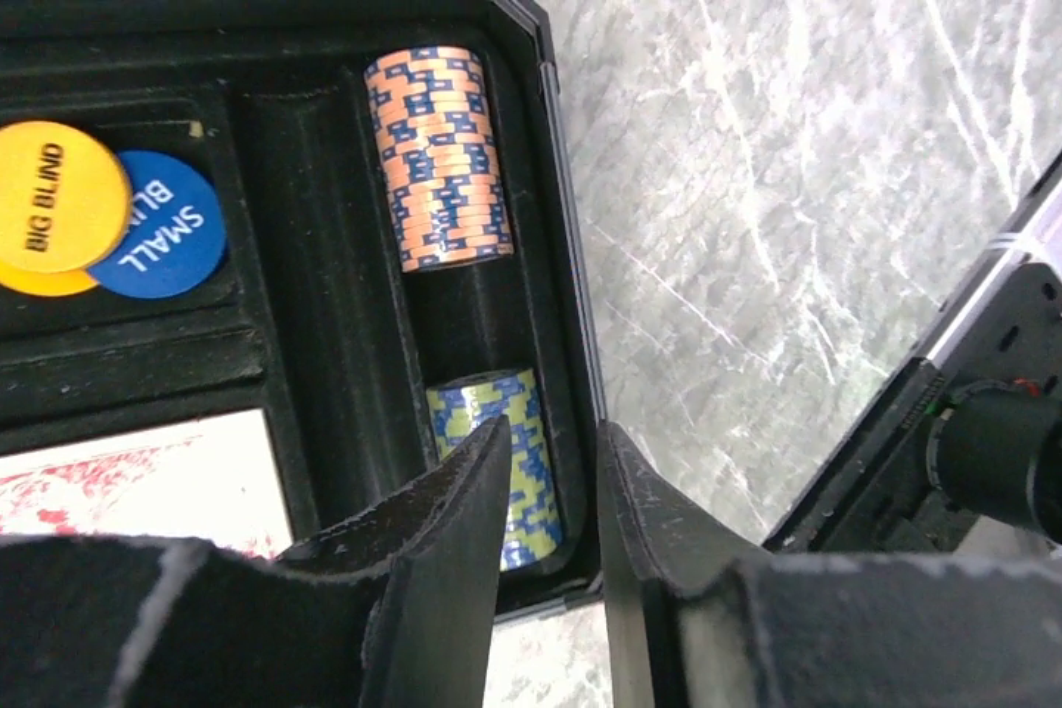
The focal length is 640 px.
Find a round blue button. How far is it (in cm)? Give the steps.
Location: (165, 257)
Edge pixels: (145, 298), (182, 162)
Size in pixels = sqrt((182 - 145)^2 + (298 - 162)^2) = 141 px
Real size ≈ 4.7 cm
Depth = focal length * real size / size in pixels = 640 * 4.7 / 141 = 21.3 cm
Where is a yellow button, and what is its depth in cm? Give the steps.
Location: (44, 183)
Edge pixels: (35, 272), (52, 123)
Size in pixels = sqrt((52 - 35)^2 + (272 - 123)^2) = 150 px
Real size ≈ 4.7 cm
Depth = focal length * real size / size in pixels = 640 * 4.7 / 150 = 20.1 cm
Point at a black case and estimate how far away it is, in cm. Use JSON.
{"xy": [313, 338], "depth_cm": 23.3}
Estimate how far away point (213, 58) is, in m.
0.191
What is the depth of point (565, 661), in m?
0.286
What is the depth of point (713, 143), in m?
0.281
